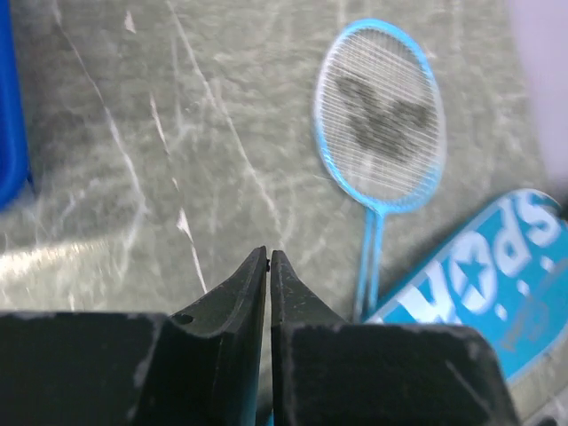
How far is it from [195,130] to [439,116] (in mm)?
330

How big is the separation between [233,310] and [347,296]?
33.7 cm

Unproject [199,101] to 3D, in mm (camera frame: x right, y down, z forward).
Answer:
(-84, -114, 347)

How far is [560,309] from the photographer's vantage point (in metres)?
0.536

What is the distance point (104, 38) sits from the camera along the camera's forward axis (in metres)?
0.314

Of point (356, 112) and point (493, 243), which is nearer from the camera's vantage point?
point (356, 112)

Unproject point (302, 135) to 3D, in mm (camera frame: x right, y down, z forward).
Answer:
(22, -90, 393)

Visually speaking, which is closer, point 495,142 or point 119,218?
point 119,218

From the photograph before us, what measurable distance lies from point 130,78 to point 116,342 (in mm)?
345

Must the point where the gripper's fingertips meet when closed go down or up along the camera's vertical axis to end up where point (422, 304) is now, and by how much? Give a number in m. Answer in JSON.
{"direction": "down", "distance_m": 0.085}

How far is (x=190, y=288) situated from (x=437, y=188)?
35.1 centimetres

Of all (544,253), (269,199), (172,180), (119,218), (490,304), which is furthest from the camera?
(544,253)

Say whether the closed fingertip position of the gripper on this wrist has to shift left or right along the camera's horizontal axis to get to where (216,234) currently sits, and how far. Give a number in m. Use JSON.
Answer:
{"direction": "left", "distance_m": 0.059}

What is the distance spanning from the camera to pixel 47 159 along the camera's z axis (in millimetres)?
289

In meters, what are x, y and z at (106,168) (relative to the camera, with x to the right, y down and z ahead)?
(-0.157, -0.042, 0.308)

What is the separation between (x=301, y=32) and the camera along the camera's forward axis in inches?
15.87

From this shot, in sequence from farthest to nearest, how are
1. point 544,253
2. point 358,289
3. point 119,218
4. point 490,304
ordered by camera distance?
point 544,253 → point 490,304 → point 358,289 → point 119,218

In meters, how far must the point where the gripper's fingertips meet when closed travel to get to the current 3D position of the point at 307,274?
0.240

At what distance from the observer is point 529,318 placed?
1.646ft

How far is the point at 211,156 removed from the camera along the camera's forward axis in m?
0.348

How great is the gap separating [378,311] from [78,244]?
293 millimetres

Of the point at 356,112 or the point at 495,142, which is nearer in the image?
the point at 356,112

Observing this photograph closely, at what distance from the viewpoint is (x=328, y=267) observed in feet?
1.293

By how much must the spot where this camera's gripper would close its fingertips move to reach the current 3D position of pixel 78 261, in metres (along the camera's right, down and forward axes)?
(-0.168, 0.022, 0.144)

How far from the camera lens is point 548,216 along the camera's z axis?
543 millimetres

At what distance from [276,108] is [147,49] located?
0.139 m

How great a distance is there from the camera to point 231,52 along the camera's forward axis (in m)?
0.365
